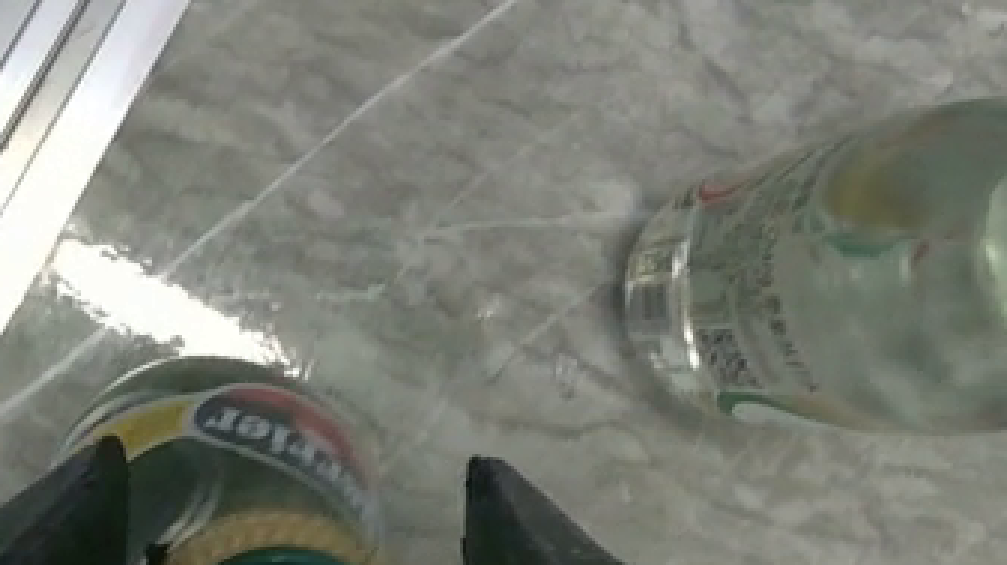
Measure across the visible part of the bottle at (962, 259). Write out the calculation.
True span ≈ 6.0 cm
Endpoints: (962, 103), (962, 431)
Span in pixels = 431 − 103 = 328 px
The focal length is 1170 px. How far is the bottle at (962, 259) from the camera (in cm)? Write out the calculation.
Depth = focal length × true span ÷ span in pixels = 1170 × 6.0 ÷ 328 = 21.4 cm
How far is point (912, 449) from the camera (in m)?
0.33
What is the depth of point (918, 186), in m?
0.20
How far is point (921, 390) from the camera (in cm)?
21.3
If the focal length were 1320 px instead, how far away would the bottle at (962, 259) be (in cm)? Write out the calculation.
Depth = focal length × true span ÷ span in pixels = 1320 × 6.0 ÷ 328 = 24.1 cm
